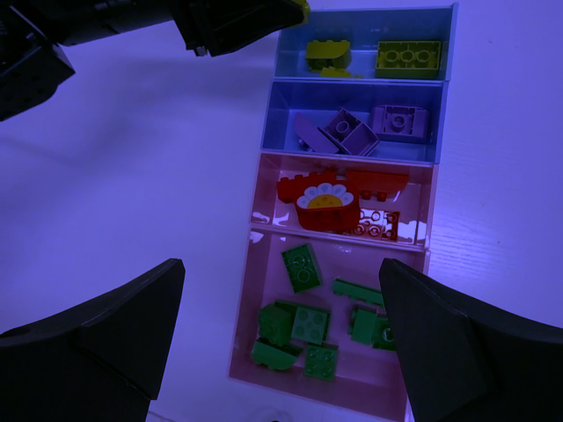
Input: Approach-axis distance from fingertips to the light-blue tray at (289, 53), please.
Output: Ignoring sideways offset, the light-blue tray at (289, 53) is ahead of the fingertips along the gripper's pointing direction by 30.4 cm.
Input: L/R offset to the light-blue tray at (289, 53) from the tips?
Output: The sideways correction needed to align the end effector with the light-blue tray at (289, 53) is 0.8 cm right.
